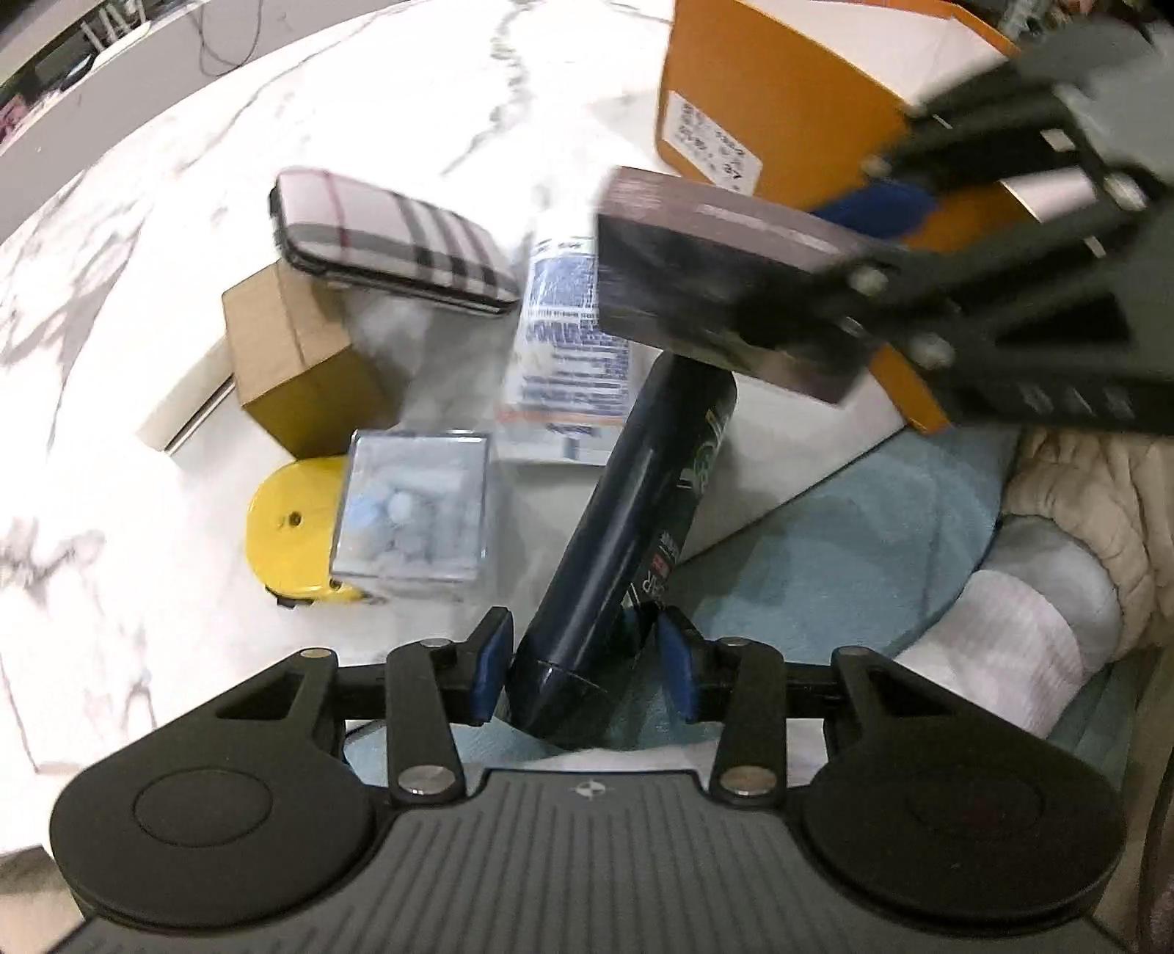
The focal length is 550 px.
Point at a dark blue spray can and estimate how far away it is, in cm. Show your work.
Location: (624, 528)
Edges: (575, 529), (669, 572)
Size in pixels = sqrt((669 - 575)**2 + (572 - 529)**2) = 103 px
Actual size ~ 2.9 cm
Distance = focal length * actual size / size in pixels = 550 * 2.9 / 103 = 15.5 cm
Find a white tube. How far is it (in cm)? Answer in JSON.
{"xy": [565, 346], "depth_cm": 20.2}
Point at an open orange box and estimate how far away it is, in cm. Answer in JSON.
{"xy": [771, 132], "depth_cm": 18.6}
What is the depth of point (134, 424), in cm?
17.3
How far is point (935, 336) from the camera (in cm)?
7.6
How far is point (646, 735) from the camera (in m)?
0.168
